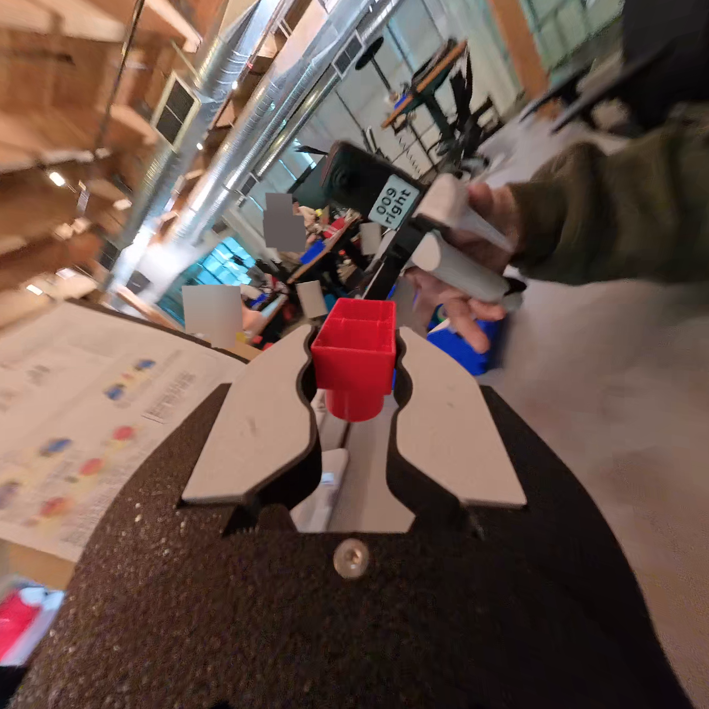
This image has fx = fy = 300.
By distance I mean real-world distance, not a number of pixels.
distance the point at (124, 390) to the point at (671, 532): 54.8 cm
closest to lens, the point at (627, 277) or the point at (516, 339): the point at (627, 277)
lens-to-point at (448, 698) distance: 3.6 cm
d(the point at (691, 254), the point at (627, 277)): 4.2 cm
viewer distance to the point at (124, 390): 38.6 cm
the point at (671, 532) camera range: 20.0 cm
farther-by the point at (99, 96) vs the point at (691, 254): 303.7 cm
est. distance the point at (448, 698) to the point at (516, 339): 44.9 cm
